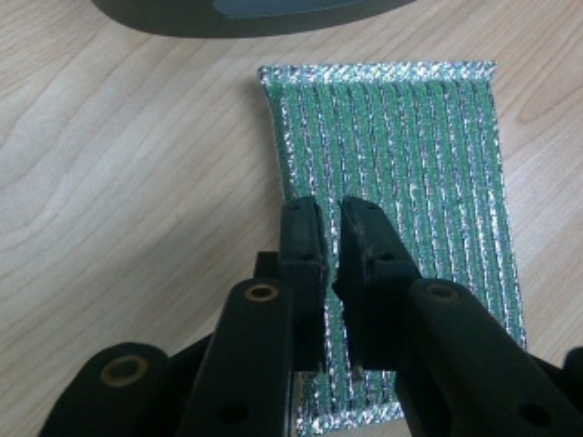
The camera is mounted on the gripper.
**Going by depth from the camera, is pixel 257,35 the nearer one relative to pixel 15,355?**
no

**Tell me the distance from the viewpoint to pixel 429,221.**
14 centimeters

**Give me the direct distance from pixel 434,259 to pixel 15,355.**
15 centimeters

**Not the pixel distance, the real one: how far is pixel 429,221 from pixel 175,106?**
10 centimeters

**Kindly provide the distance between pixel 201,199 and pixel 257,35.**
7 centimeters

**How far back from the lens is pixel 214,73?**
15 centimeters

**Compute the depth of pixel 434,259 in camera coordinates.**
14 centimeters

